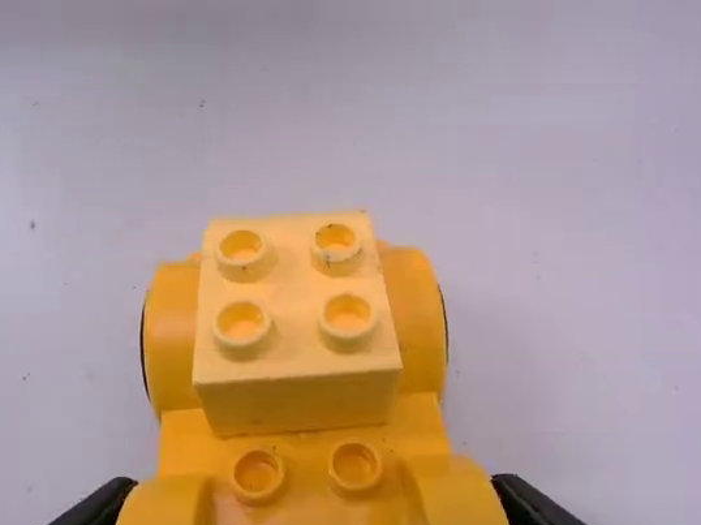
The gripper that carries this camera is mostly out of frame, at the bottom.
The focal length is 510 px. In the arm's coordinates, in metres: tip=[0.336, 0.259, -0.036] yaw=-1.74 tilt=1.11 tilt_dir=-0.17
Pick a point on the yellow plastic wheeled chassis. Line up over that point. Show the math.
Yellow plastic wheeled chassis: pixel (310, 439)
Going straight down, the gripper lands at: (316, 506)
Error right in the picture ≈ -0.001 m
Error up in the picture ≈ 0.005 m
Picture right, in the arm's axes = (cos(yaw), sin(yaw)) = (cos(-1.74), sin(-1.74)) = (-0.168, -0.986)
Picture up, in the arm's axes = (-sin(yaw), cos(yaw)) = (0.986, -0.168)
Move = error right × picture right + error up × picture up = -0.001 × (-0.168, -0.986) + 0.005 × (0.986, -0.168) = (0.005, 0.000) m
New position = tip + move = (0.336, 0.259) + (0.005, 0.000) = (0.341, 0.259) m
Distance to move = √(0.005² + 0.000²) = 0.005 m
Lined up already (within 0.02 m)? 0.005 < 0.02, so yes
